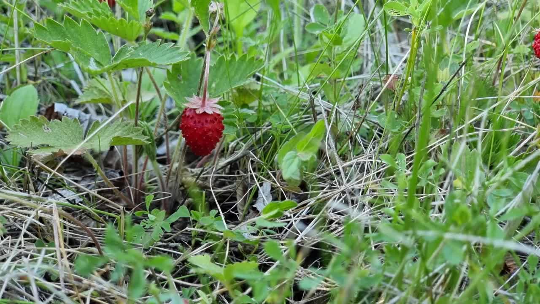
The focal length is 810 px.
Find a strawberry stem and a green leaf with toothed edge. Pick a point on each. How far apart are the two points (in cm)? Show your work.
Strawberry stem: pixel (206, 78), depth ≈ 24.6 cm
Green leaf with toothed edge: pixel (72, 135), depth ≈ 25.1 cm
Gap across the image ≈ 4.5 cm
Depth gap = 25.1 - 24.6 = 0.5 cm
Distance = √(gap across the image² + depth gap²) = √(4.5² + 0.5²) = 4.5 cm
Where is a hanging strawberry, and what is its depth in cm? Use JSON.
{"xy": [202, 119], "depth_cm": 24.6}
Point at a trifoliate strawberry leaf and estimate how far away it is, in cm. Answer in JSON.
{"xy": [98, 48], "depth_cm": 24.6}
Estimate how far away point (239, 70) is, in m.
0.264
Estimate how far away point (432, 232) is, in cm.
18.7
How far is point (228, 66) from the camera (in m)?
0.264
